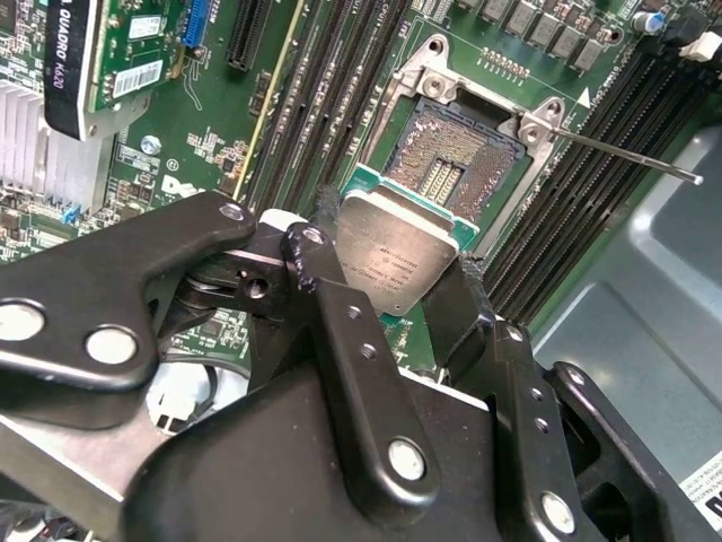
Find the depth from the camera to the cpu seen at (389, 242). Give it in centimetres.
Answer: 14.5
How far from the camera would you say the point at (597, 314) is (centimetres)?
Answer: 21.0
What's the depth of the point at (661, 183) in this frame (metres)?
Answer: 0.202
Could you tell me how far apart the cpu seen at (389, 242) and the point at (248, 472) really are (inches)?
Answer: 3.8
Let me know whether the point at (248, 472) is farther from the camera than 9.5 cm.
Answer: no
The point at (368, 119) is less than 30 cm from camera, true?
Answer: yes
